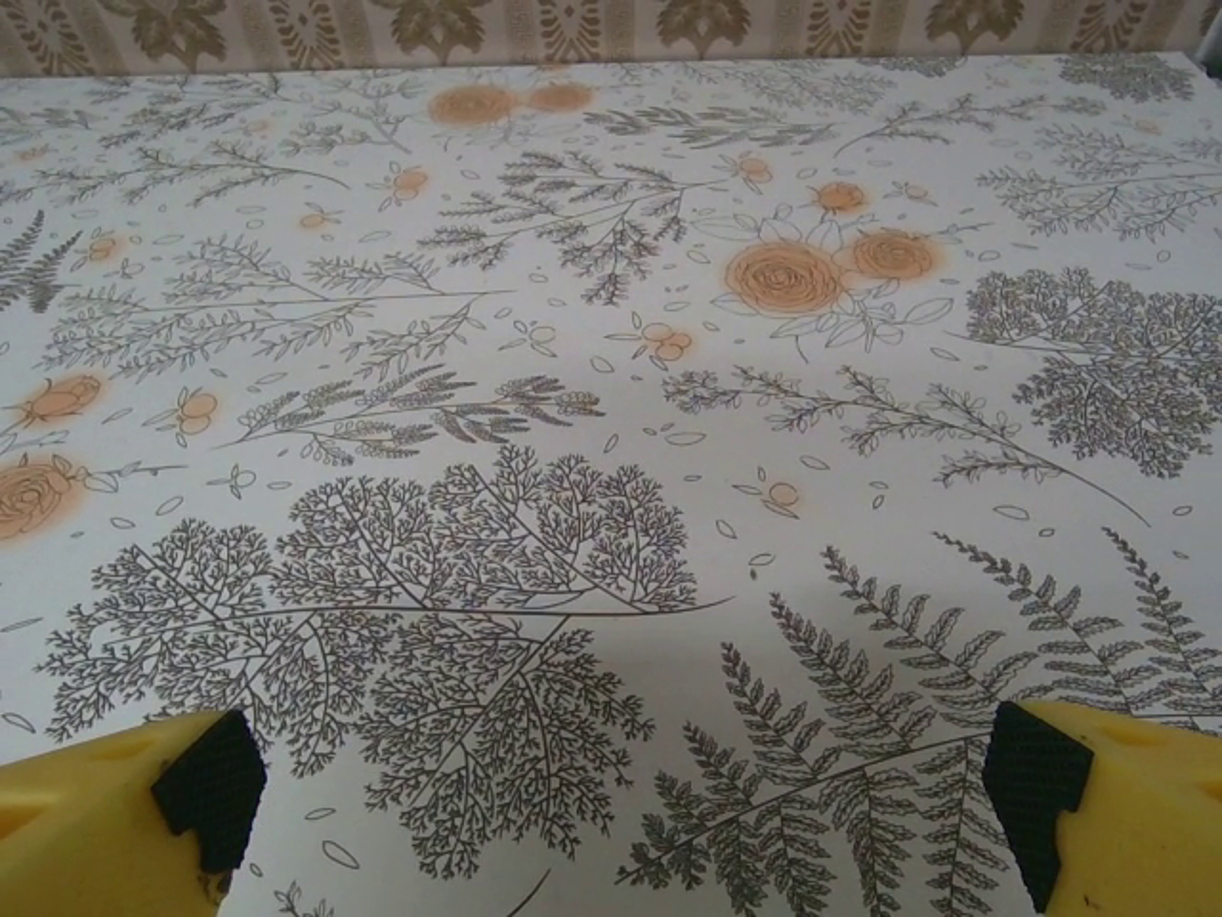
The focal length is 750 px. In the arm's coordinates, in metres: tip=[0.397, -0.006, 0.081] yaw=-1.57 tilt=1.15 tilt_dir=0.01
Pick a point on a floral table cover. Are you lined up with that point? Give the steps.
Floral table cover: at (617, 457)
Spot straight below the gripper: (635, 869)
Error right in the picture ≈ -0.002 m
Error up in the picture ≈ 0.103 m
Picture right, in the arm's axes = (cos(yaw), sin(yaw)) = (cos(-1.57), sin(-1.57)) = (0.001, -1.000)
Picture up, in the arm's axes = (-sin(yaw), cos(yaw)) = (1.000, 0.001)
Move = error right × picture right + error up × picture up = -0.002 × (0.001, -1.000) + 0.103 × (1.000, 0.001) = (0.103, 0.002) m
New position = tip + move = (0.397, -0.006) + (0.103, 0.002) = (0.500, -0.004) m
Length of the move = √(0.103² + 0.002²) = 0.103 m
Lined up (within 0.02 m)? 0.103 ≥ 0.02, so no
